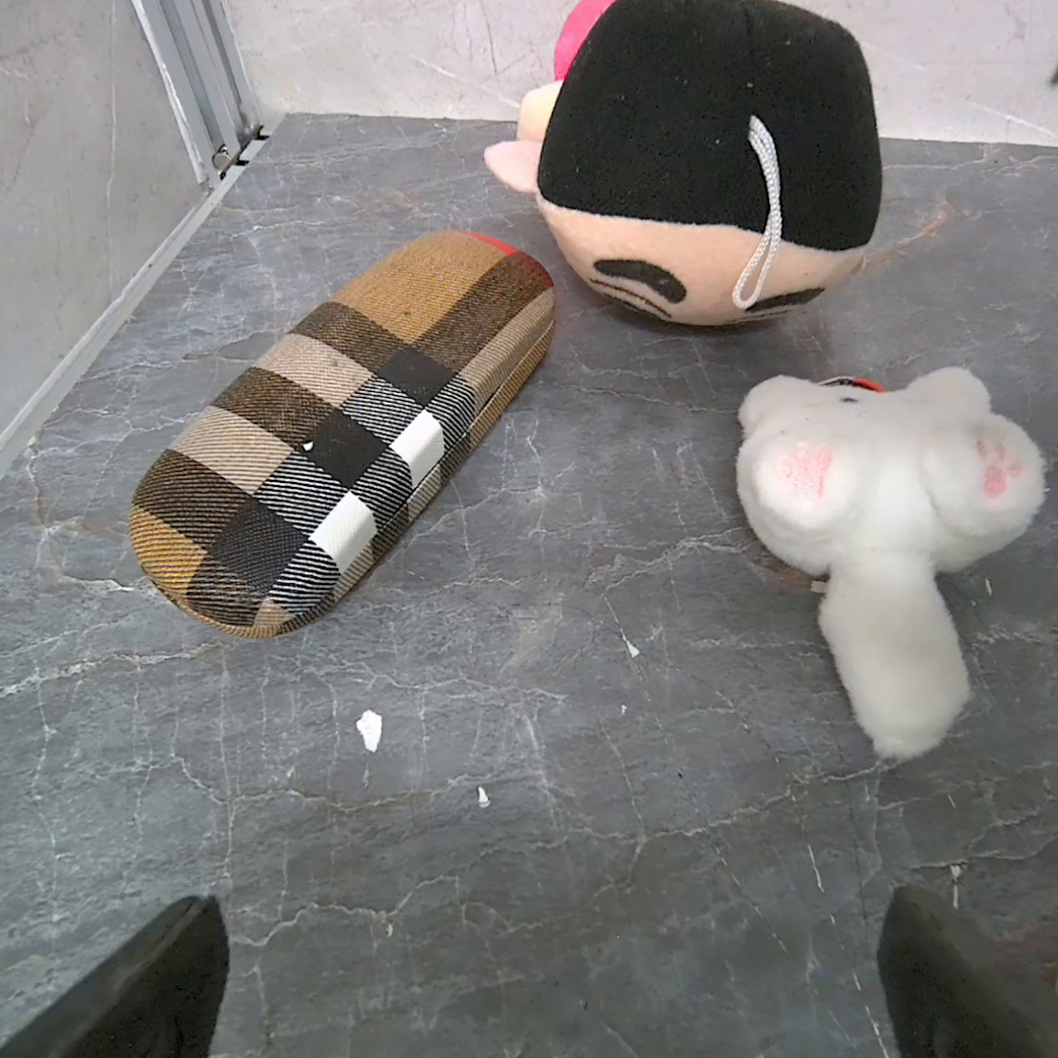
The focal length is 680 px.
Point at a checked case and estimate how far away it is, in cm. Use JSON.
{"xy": [352, 431], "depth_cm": 18.8}
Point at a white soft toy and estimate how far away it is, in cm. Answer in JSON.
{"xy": [889, 507], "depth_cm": 16.7}
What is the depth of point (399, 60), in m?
0.39
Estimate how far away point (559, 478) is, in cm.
22.0
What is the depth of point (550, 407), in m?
0.24
